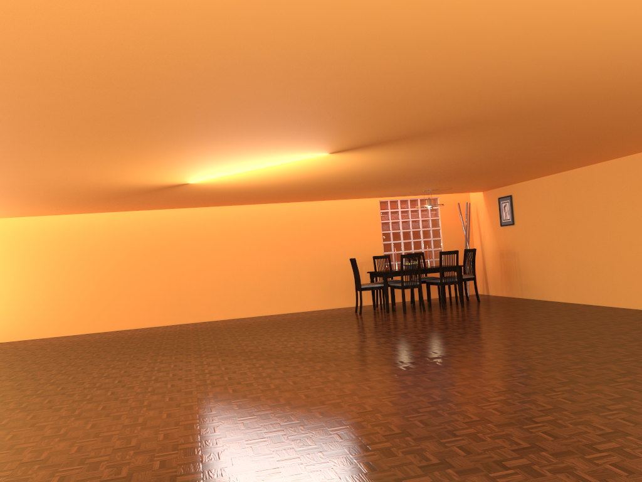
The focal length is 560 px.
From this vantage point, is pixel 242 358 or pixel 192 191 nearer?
pixel 242 358

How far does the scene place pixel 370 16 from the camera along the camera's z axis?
78.2 inches

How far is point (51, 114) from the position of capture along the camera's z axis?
9.48 ft

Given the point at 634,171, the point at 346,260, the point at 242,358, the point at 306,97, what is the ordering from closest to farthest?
the point at 306,97
the point at 242,358
the point at 634,171
the point at 346,260

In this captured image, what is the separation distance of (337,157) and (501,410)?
2637 millimetres

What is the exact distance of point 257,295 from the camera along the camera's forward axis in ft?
28.6

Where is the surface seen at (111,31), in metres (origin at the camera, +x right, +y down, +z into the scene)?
(-0.73, -0.73, 1.94)

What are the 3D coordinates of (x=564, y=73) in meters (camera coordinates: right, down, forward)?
(1.26, -0.86, 2.88)

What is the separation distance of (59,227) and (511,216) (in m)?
6.71

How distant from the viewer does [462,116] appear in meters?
3.66

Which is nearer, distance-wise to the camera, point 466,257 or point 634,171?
point 634,171

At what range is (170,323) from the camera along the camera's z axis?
840 centimetres

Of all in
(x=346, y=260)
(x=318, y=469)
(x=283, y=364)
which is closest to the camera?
(x=318, y=469)

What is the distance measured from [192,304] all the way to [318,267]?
2064 mm

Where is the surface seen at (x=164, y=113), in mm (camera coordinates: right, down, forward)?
(-857, -695, 3044)

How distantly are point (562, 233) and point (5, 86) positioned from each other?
22.2 feet

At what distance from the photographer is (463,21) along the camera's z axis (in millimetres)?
2095

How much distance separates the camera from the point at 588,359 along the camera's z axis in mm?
3921

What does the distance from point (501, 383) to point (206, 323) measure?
560 centimetres

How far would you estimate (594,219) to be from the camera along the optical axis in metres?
6.76

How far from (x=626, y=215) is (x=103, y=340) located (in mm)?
6518

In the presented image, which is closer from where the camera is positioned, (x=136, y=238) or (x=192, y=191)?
(x=192, y=191)

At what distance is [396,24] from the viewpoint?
6.83 ft
